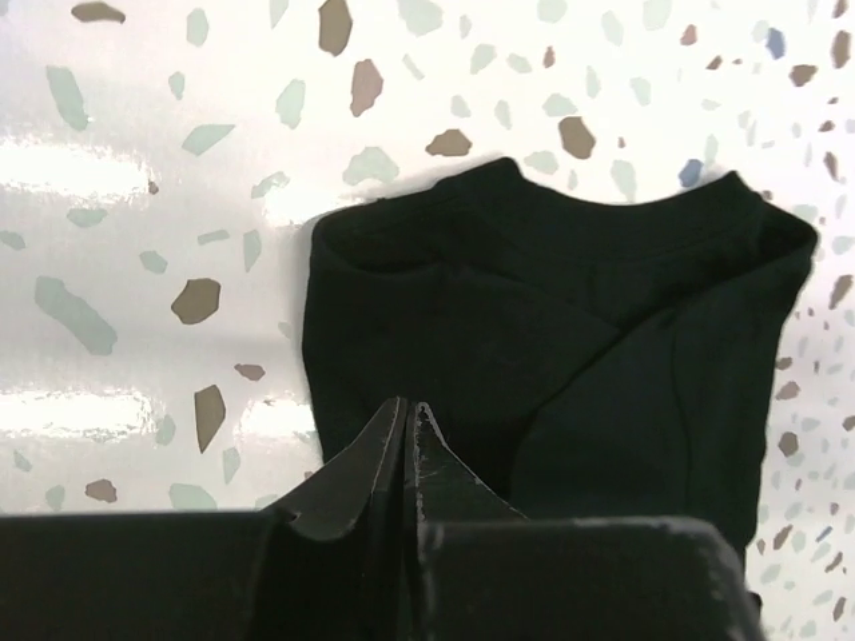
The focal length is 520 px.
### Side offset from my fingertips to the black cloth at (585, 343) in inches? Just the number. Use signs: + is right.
+3.2

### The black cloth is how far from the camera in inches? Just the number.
9.8

